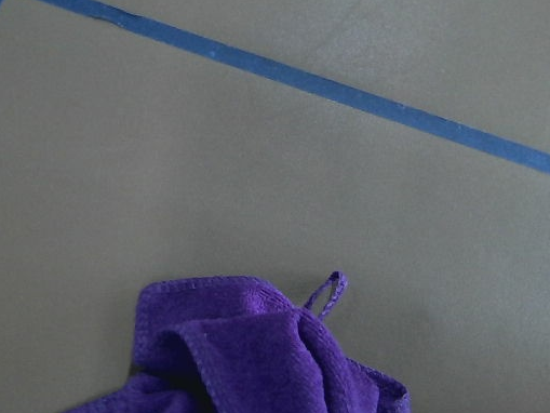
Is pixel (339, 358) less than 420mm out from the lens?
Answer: Yes
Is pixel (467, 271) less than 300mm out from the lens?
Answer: Yes
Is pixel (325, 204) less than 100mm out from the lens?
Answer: No
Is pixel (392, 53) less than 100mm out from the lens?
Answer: No
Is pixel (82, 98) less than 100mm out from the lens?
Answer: No
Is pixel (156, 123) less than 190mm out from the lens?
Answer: No
